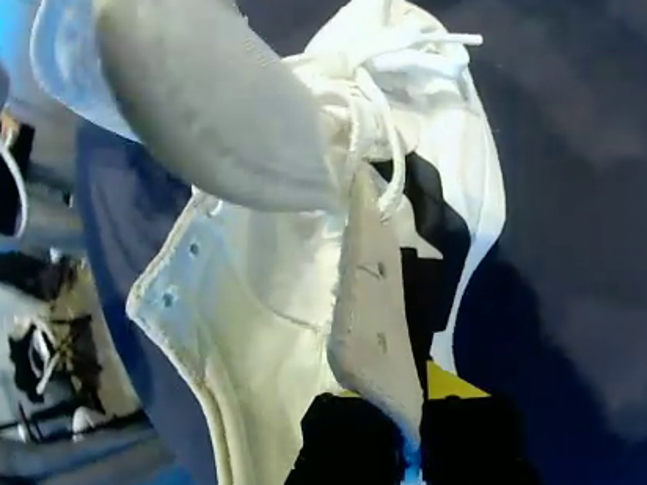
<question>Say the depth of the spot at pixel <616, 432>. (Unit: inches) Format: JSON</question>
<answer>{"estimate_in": 5.8}</answer>
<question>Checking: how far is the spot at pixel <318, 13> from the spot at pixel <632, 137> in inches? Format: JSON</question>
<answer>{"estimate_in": 13.0}</answer>
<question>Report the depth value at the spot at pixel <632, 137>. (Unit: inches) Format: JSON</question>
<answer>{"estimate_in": 6.5}</answer>
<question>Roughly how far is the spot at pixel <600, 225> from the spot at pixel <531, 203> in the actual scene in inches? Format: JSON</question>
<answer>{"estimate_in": 2.3}</answer>
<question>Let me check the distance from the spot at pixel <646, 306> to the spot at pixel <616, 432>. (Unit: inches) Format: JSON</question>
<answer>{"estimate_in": 4.2}</answer>
